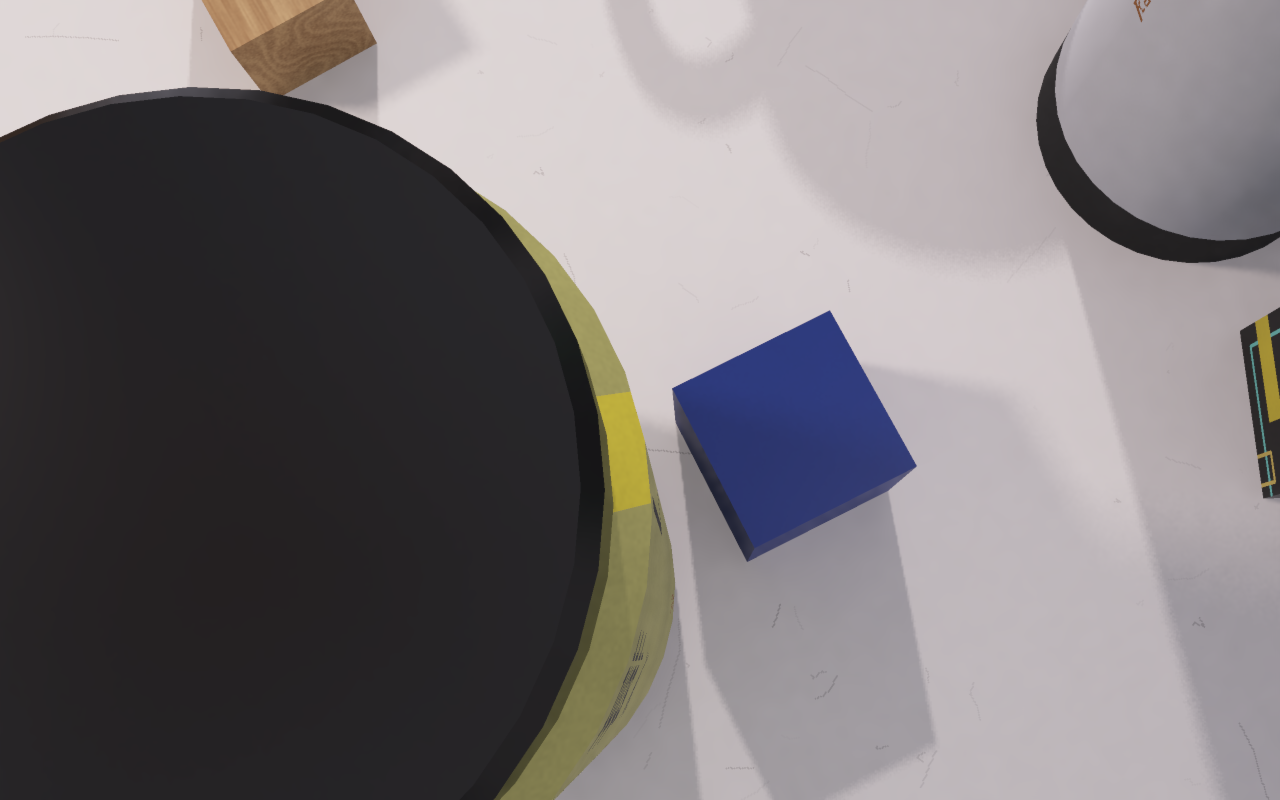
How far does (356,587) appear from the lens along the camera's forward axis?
0.339 feet

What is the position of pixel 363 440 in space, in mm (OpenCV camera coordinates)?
(-25, 4, 106)

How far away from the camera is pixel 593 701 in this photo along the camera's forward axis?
4.65 inches

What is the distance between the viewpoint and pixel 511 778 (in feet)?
0.342

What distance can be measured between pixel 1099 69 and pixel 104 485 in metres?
0.200

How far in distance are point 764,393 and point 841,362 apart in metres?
0.016

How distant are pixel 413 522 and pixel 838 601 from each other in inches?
6.37

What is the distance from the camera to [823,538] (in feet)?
0.830

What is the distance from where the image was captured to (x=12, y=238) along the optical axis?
4.40 inches

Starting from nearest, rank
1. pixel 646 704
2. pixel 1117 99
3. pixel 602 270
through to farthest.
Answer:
pixel 1117 99 < pixel 646 704 < pixel 602 270

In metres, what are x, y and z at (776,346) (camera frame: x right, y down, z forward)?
(0.027, -0.010, 0.227)

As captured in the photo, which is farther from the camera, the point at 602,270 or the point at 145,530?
the point at 602,270

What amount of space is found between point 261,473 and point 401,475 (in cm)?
1.3

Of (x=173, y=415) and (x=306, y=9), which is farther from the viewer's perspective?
(x=306, y=9)

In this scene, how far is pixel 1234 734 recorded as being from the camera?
0.240 m

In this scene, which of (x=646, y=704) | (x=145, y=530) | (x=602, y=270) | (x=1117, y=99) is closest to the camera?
(x=145, y=530)

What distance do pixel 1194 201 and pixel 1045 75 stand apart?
0.181 feet

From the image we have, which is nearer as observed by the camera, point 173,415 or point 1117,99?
point 173,415

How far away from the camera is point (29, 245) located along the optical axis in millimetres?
112

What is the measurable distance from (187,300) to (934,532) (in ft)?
0.595

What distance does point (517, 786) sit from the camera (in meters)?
0.115

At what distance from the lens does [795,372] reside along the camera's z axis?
226mm

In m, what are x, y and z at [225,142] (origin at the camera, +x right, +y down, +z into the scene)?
(-0.040, -0.025, 0.113)
